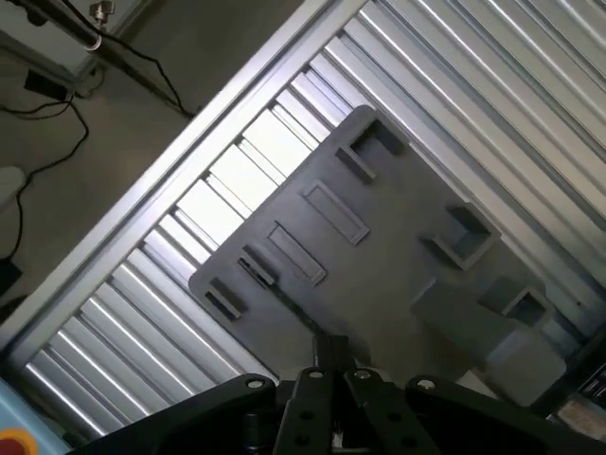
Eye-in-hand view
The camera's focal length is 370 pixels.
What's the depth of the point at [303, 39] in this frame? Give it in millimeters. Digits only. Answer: 305
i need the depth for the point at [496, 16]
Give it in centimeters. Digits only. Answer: 30.2
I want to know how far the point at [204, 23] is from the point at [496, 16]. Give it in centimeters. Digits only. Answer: 105.0
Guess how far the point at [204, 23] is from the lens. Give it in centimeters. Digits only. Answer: 112.7
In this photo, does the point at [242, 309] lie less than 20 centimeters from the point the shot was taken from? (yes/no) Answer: no
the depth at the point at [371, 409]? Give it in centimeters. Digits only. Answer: 8.6
